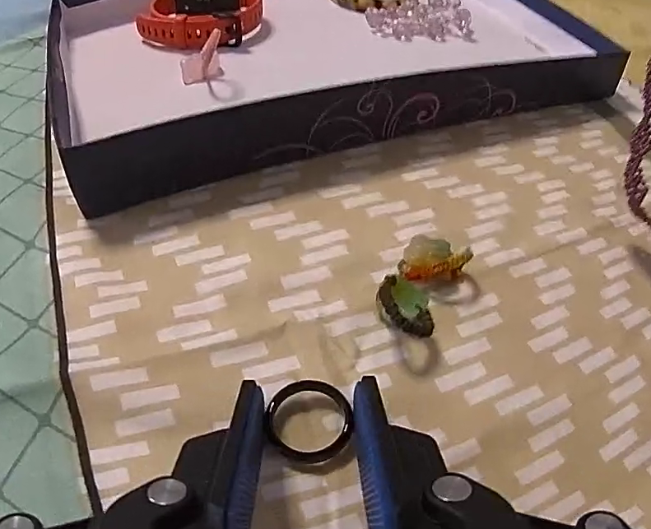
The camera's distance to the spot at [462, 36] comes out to 285mm.
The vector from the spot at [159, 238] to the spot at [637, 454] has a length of 169mm.
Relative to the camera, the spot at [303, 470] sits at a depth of 119mm.
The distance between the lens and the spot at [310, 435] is 126mm.
